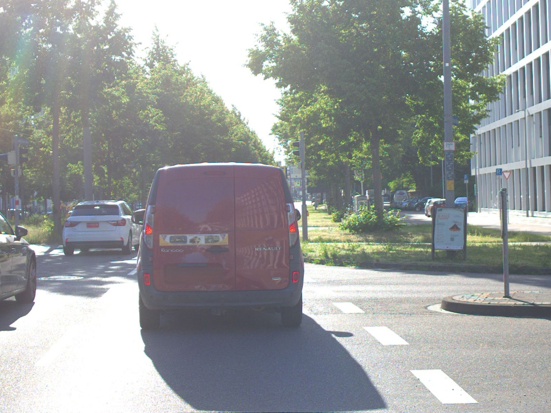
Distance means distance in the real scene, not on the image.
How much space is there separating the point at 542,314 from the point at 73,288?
7.92m

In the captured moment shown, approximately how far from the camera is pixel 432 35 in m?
38.4

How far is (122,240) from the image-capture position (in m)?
29.3

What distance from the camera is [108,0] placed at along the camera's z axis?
40279mm

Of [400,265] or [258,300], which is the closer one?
[258,300]

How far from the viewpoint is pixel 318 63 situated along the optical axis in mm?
37102

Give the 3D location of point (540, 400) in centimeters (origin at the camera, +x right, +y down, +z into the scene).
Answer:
(187, 136, 833)

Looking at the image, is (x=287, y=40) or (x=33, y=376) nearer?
(x=33, y=376)

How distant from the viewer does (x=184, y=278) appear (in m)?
11.7

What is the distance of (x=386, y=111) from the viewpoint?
123 ft

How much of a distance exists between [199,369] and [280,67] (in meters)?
28.1

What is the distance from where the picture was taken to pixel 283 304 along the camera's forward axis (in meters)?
11.7

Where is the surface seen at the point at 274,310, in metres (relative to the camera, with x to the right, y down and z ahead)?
(-0.01, 1.02, 11.66)

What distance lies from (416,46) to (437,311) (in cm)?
2362

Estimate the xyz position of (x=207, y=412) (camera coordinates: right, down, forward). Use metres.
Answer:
(-0.47, 1.40, 8.08)

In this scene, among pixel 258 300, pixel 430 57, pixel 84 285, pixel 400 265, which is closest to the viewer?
pixel 258 300

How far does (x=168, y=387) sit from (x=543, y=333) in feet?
15.2

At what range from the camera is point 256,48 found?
134ft

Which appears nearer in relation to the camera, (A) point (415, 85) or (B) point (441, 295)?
(B) point (441, 295)

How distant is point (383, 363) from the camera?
33.0ft

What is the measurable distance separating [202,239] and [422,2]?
2999cm

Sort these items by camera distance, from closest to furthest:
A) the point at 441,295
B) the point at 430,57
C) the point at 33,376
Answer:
1. the point at 33,376
2. the point at 441,295
3. the point at 430,57

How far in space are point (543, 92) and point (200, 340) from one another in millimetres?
69875
